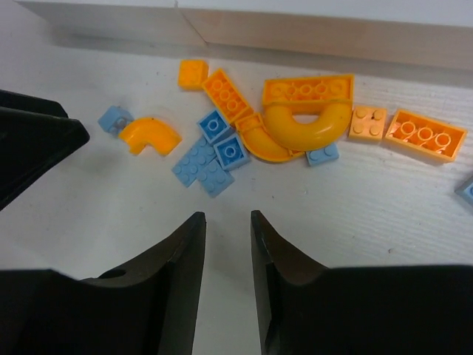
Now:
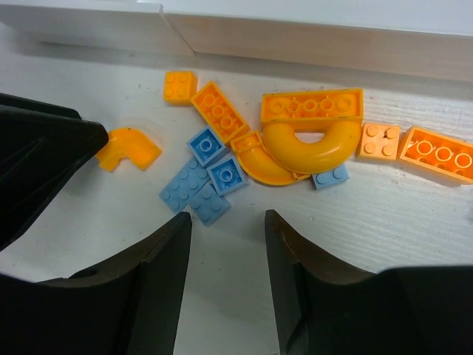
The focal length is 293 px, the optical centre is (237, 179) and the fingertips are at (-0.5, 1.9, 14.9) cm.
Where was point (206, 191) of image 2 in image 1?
[212, 165]
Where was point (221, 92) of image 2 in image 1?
[228, 79]
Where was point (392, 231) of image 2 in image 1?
[378, 204]
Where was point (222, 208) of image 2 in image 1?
[226, 181]
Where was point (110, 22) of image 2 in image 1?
[132, 16]
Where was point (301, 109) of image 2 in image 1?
[298, 93]
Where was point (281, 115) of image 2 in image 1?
[280, 98]
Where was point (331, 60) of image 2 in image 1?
[327, 49]
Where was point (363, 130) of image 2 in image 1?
[353, 112]
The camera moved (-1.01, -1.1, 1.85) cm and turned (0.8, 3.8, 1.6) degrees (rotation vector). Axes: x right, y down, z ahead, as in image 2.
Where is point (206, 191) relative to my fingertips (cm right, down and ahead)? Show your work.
Match in image 1: (212, 165)
Lens distortion: small
With the camera's turn undone = (212, 165) rotated by (-0.8, -3.8, -1.6) degrees = (192, 170)
Disparity in y = 170 - 191 = -21 px
Pixels from centre = 170 - 179 = -9 px
Depth = (focal length * move down - pixels from centre * move ahead) / disparity = (293 * (-1.1) - (-9) * 1.85) / (-21) = (-322.3 - (-16.65)) / (-21) = -305.65 / (-21) = 14.6 cm
Right of the camera = (x - centre x) * depth / focal length = (206 - 237) * 14.6 / 293 = -1.5 cm
Down from the camera = (y - centre y) * depth / focal length = (191 - 179) * 14.6 / 293 = 0.6 cm
Offset = (right, down, depth) - fingertips = (-1.5, 0.6, 14.6) - (-0.5, 1.9, 14.9) = (-1.0, -1.3, -0.3) cm
If I closed now, would that point be between the fingertips? maybe
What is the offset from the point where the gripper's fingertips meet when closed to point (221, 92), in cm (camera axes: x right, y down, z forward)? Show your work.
Match in image 1: (228, 79)
Lens distortion: small
With the camera's turn undone = (228, 79) rotated by (-0.8, -3.8, -1.6) degrees = (206, 84)
Disparity in x = 206 - 221 = -15 px
Pixels from centre = 206 - 237 = -31 px
Depth = (focal length * move right - pixels from centre * move ahead) / disparity = (293 * (-1.01) - (-31) * 1.85) / (-15) = (-295.93 - (-57.35)) / (-15) = -238.58 / (-15) = 15.9 cm
Right of the camera = (x - centre x) * depth / focal length = (221 - 237) * 15.9 / 293 = -0.9 cm
Down from the camera = (y - centre y) * depth / focal length = (92 - 179) * 15.9 / 293 = -4.7 cm
Offset = (right, down, depth) - fingertips = (-0.9, -4.7, 15.9) - (-0.5, 1.9, 14.9) = (-0.4, -6.6, 1.0) cm
If I closed now, would that point be between the fingertips? no
